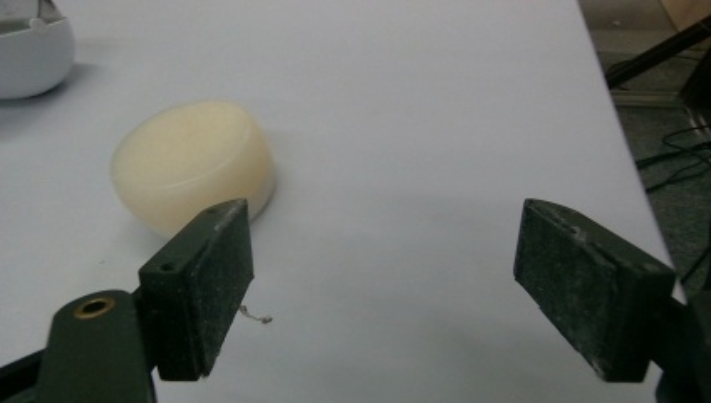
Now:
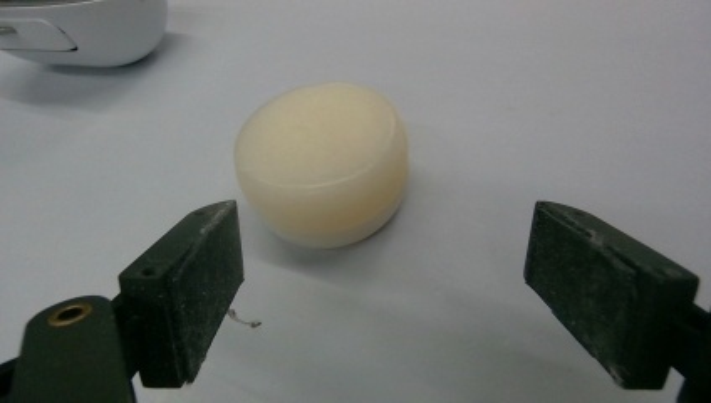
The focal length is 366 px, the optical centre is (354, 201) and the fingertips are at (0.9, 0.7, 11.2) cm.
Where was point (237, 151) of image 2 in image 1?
[113, 164]
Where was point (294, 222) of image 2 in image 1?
[160, 218]
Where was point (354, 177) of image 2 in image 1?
[207, 176]
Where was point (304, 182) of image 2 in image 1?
[164, 183]
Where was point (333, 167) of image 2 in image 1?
[189, 169]
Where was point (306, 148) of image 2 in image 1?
[169, 155]
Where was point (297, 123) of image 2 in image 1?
[166, 135]
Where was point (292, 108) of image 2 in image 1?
[163, 123]
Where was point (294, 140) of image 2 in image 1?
[160, 149]
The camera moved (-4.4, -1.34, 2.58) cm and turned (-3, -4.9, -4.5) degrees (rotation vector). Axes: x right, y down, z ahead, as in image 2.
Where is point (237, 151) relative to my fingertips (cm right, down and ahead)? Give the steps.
Same point in image 1: (113, 164)
Lens distortion: small
With the camera's turn undone = (113, 164) rotated by (3, 4.9, 4.5) degrees = (158, 130)
Parallax in x = 158 - 237 = -79 px
Pixels from centre = 158 - 354 = -196 px
Depth = (focal length * move right - pixels from centre * move ahead) / parallax = (366 * (-4.4) - (-196) * 2.58) / (-79) = (-1610.4 - (-505.68)) / (-79) = -1104.72 / (-79) = 14.0 cm
Right of the camera = (x - centre x) * depth / focal length = (237 - 354) * 14.0 / 366 = -4.5 cm
Down from the camera = (y - centre y) * depth / focal length = (151 - 201) * 14.0 / 366 = -1.9 cm
Offset = (right, down, depth) - fingertips = (-4.5, -1.9, 14.0) - (0.9, 0.7, 11.2) = (-5.4, -2.6, 2.8) cm
Would the fingertips close on that exact spot? no
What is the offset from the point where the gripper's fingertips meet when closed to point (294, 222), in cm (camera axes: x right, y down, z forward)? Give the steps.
Same point in image 1: (160, 218)
Lens distortion: small
With the camera's turn undone = (160, 218) rotated by (3, 4.9, 4.5) degrees = (198, 185)
Parallax in x = 198 - 294 = -96 px
Pixels from centre = 198 - 354 = -156 px
Depth = (focal length * move right - pixels from centre * move ahead) / parallax = (366 * (-4.4) - (-156) * 2.58) / (-96) = (-1610.4 - (-402.48)) / (-96) = -1207.92 / (-96) = 12.6 cm
Right of the camera = (x - centre x) * depth / focal length = (294 - 354) * 12.6 / 366 = -2.1 cm
Down from the camera = (y - centre y) * depth / focal length = (222 - 201) * 12.6 / 366 = 0.7 cm
Offset = (right, down, depth) - fingertips = (-2.1, 0.7, 12.6) - (0.9, 0.7, 11.2) = (-3.0, 0.0, 1.4) cm
Would the fingertips close on that exact spot? maybe
